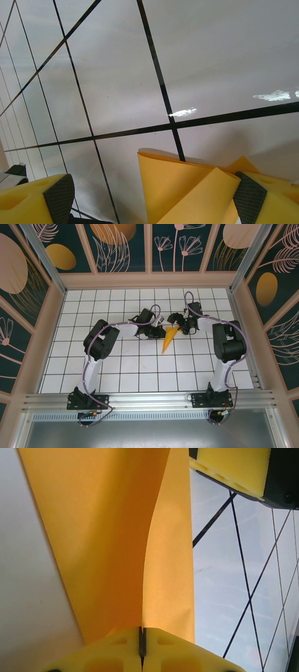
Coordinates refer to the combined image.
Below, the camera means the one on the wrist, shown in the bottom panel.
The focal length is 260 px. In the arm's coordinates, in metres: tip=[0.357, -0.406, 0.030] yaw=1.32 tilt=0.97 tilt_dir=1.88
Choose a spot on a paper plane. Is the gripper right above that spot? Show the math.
Paper plane: at (107, 517)
Where the gripper would land: (119, 633)
Gap right in the picture ≈ -0.004 m
Gap up in the picture ≈ 0.044 m
Picture right, in the arm's axes = (cos(yaw), sin(yaw)) = (cos(1.32), sin(1.32)) = (0.248, 0.969)
Picture up, in the arm's axes = (-sin(yaw), cos(yaw)) = (-0.969, 0.248)
Move = gap right × picture right + gap up × picture up = -0.004 × (0.248, 0.969) + 0.044 × (-0.969, 0.248) = (-0.044, 0.007) m
Goal = tip + move = (0.357, -0.406) + (-0.044, 0.007) = (0.313, -0.399) m
Length of the move = √((-0.044)² + 0.007²) = 0.045 m
Lined up (within 0.02 m)? 0.045 ≥ 0.02, so no
